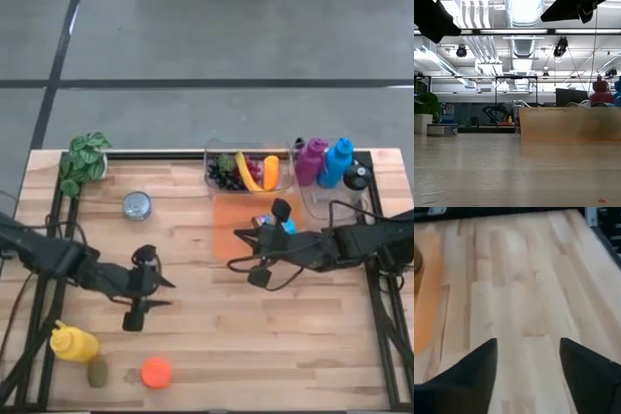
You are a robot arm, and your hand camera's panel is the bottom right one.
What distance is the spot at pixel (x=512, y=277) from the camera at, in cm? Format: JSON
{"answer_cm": 39.1}

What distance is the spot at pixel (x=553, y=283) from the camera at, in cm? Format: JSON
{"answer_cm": 38.0}

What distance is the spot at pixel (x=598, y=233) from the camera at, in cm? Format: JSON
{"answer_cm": 49.1}

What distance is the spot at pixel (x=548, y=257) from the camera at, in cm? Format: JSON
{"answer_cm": 43.2}

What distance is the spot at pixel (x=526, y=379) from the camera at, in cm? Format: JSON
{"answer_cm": 26.2}

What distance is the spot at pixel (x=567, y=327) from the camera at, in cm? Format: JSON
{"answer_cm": 31.5}

